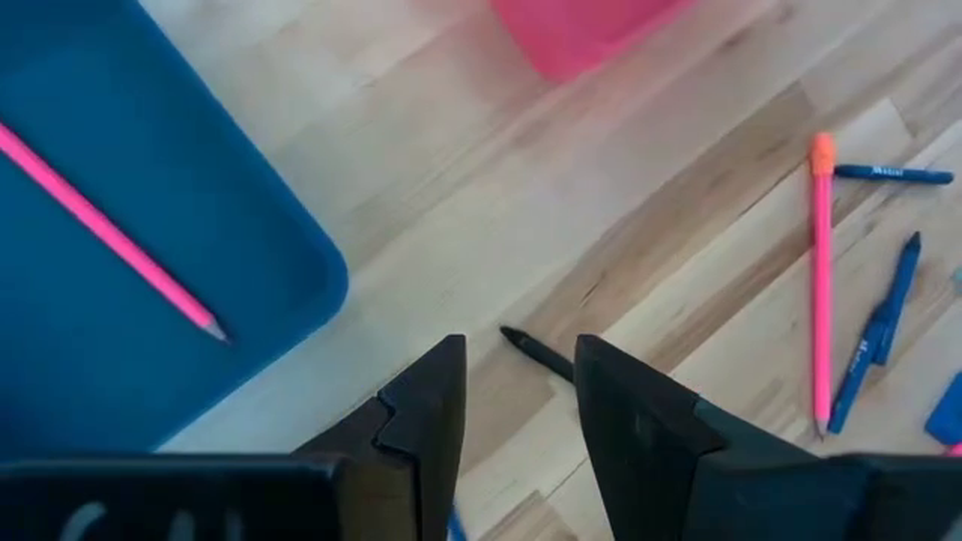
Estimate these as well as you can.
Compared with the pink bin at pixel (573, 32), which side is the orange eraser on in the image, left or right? right
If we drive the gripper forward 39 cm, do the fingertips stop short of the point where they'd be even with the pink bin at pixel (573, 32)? no
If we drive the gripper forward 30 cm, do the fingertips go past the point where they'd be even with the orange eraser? yes
